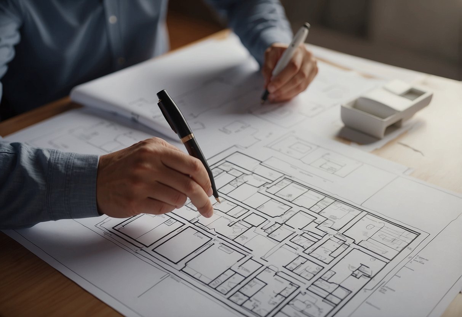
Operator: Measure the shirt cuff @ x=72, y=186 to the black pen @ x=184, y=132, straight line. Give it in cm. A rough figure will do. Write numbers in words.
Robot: thirteen centimetres
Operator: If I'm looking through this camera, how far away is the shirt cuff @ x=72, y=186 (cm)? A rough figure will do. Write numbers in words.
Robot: seventy-four centimetres
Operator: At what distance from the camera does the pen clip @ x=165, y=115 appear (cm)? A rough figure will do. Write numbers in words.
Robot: seventy-eight centimetres
